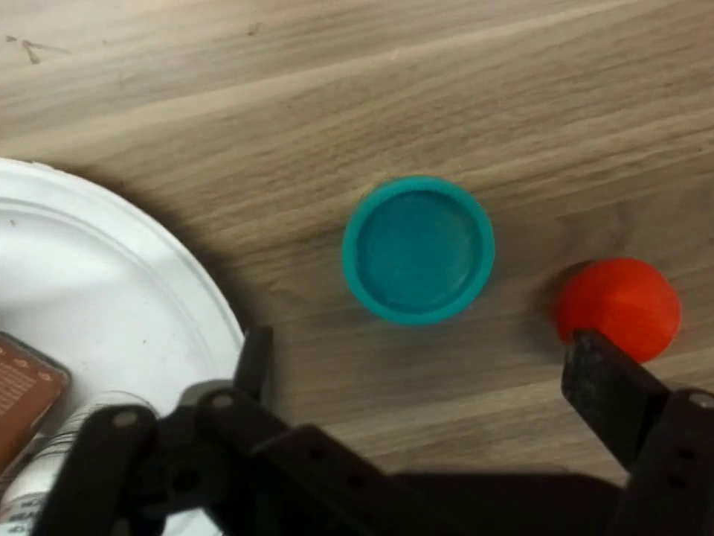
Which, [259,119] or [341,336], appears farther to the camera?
[341,336]

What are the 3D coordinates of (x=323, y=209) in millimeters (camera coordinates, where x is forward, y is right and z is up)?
(232, -14, 25)

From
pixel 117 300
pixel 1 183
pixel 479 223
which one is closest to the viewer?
pixel 479 223

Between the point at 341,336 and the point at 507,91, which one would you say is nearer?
the point at 507,91

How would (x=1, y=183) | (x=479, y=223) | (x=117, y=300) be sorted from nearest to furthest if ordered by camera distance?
1. (x=479, y=223)
2. (x=1, y=183)
3. (x=117, y=300)

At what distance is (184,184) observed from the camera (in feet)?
0.740

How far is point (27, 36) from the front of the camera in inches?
8.11

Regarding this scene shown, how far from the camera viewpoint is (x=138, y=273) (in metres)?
0.229

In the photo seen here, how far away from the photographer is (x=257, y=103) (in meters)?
0.218

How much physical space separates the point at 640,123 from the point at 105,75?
0.215 m

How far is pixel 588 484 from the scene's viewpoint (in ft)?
0.315

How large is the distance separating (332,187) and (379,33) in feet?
0.205

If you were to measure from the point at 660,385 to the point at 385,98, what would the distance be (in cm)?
14.3

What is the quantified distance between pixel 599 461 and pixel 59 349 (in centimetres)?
26.3

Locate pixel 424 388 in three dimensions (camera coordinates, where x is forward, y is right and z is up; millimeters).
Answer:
(259, 31, -56)

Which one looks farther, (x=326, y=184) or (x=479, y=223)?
(x=326, y=184)

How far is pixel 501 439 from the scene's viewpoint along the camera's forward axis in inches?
10.58

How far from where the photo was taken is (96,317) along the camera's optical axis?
24.0 centimetres

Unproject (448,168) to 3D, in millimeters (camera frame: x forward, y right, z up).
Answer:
(229, 38, 41)

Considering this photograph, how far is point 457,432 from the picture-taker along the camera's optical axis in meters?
0.266

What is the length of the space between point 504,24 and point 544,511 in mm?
184

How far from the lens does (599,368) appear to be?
145 mm

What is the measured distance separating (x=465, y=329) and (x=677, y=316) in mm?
81
